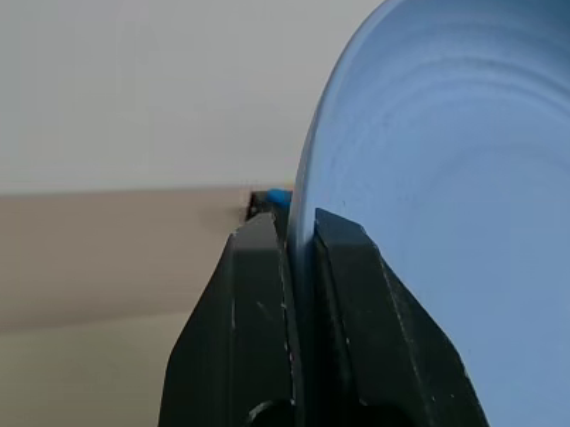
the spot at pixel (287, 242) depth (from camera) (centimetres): 8.6
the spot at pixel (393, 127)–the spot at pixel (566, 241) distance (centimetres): 6.7
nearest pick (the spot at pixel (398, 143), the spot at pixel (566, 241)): spot at pixel (398, 143)
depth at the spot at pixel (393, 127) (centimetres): 13.8
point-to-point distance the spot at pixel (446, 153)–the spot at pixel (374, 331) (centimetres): 9.2
